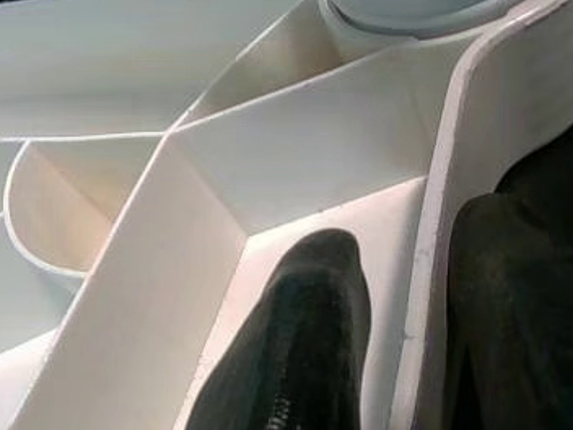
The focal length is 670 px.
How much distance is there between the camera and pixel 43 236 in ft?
0.516

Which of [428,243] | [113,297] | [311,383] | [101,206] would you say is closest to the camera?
[311,383]

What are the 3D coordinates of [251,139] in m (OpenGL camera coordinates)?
(-0.007, 0.017, -0.146)

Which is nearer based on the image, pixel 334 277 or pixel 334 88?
pixel 334 277

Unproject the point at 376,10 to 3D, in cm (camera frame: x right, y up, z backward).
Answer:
(1.7, 3.9, -12.3)

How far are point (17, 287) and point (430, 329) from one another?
11.6 cm

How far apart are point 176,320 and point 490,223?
76mm

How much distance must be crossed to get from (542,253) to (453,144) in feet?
0.093

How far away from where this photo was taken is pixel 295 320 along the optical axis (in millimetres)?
72

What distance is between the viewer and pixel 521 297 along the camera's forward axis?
69mm

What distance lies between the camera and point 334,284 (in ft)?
0.264

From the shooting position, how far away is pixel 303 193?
6.02 inches

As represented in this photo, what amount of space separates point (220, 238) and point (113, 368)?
42mm

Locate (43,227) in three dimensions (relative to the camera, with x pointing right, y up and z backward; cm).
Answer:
(-5.6, -0.3, -15.9)

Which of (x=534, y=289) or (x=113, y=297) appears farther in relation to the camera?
(x=113, y=297)

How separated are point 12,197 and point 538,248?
12.1 centimetres

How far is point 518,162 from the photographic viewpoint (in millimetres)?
126

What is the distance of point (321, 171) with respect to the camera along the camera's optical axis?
14.9 centimetres

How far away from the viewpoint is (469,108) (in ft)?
0.337

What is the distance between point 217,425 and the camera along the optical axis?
6.5cm

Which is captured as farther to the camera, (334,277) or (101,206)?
(101,206)

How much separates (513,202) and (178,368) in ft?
0.252

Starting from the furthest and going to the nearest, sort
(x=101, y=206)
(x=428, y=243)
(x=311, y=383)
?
(x=101, y=206) > (x=428, y=243) > (x=311, y=383)
